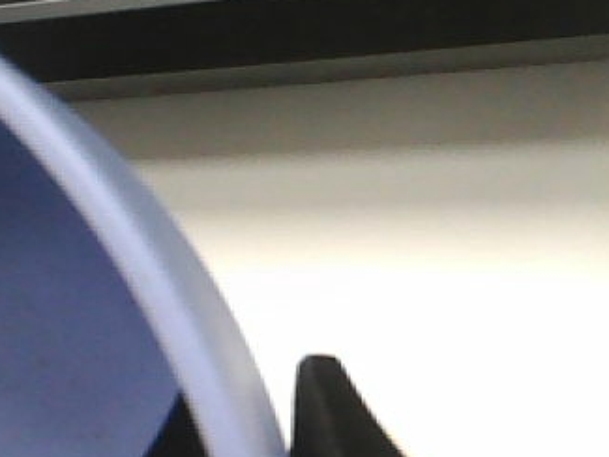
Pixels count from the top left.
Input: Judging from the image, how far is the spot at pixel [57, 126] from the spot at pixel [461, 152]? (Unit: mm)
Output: approx. 251mm
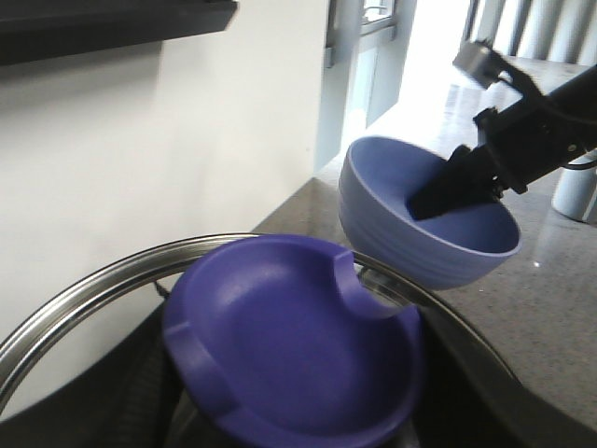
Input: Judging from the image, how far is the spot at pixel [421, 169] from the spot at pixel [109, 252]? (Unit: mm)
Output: approx. 294mm
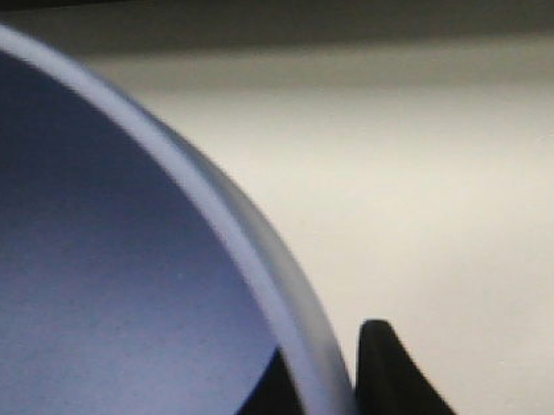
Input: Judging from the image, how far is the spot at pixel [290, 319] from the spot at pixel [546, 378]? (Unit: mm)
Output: approx. 267mm
